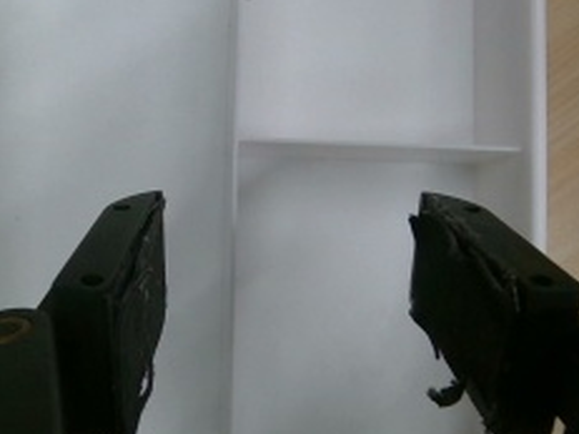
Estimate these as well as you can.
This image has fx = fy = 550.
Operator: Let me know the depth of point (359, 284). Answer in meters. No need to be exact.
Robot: It's 0.17 m away.
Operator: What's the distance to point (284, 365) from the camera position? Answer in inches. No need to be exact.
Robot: The depth is 6 in.
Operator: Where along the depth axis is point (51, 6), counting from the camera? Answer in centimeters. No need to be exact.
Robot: 15 cm from the camera.
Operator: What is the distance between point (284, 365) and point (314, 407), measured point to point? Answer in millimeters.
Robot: About 15 mm.
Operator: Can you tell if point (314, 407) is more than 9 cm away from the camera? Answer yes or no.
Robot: Yes.
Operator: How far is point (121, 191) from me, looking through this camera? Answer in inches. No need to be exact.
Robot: Depth: 6 in.
